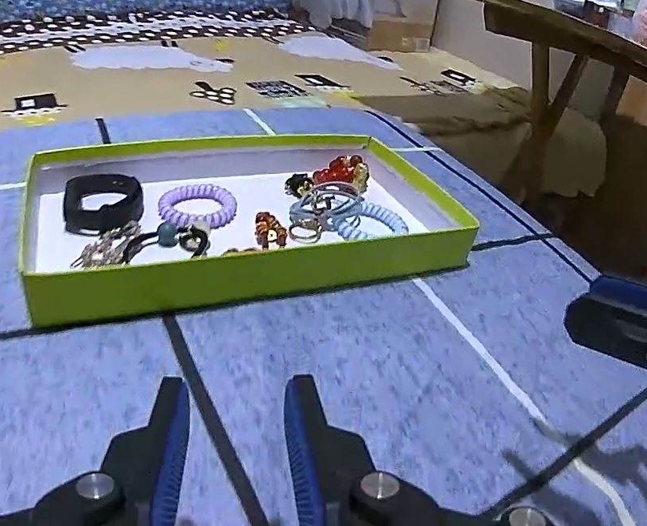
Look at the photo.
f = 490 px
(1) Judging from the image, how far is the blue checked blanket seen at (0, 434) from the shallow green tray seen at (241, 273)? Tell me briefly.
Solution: Somewhere around 14.0 centimetres.
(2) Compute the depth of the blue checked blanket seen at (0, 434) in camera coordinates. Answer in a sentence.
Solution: It's about 16.0 centimetres away.
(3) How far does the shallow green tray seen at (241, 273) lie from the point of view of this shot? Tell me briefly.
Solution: About 24.9 centimetres.
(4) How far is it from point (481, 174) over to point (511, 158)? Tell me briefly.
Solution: ~9.4 centimetres
